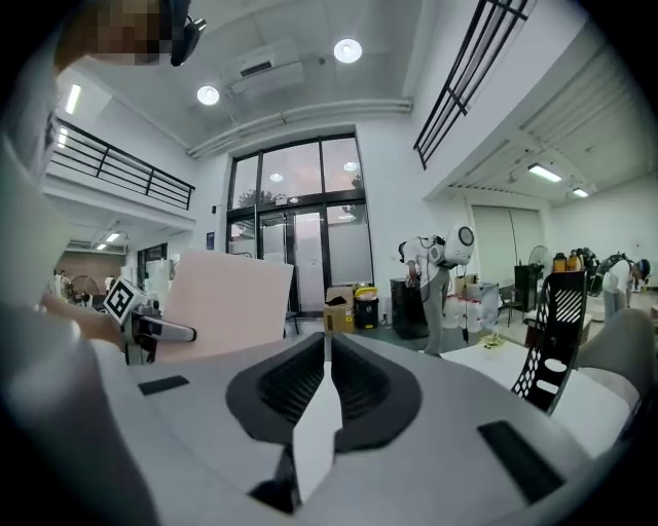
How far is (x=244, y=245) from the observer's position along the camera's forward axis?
355.2 centimetres

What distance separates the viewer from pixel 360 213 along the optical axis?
328.3 centimetres

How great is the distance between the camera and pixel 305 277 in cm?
333.5

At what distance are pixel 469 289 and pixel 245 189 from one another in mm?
5695

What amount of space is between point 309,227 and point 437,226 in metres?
2.704

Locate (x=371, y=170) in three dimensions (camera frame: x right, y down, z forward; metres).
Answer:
(0.889, -1.867, 3.004)

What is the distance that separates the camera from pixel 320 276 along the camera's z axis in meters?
3.306

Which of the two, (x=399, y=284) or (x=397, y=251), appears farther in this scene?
(x=397, y=251)

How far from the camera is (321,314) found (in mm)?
3214

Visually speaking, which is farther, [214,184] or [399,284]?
[214,184]

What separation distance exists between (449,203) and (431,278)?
98.16 inches

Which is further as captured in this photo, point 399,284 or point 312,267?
point 312,267

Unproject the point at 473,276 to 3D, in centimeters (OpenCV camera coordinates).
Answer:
(301.6, 41.0, 257.0)

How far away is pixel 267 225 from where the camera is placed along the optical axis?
3493mm

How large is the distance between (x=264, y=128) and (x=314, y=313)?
15.642 feet

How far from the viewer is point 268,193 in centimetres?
355.3

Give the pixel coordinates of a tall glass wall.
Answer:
(293, 237)

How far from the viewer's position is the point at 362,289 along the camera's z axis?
257.8 cm
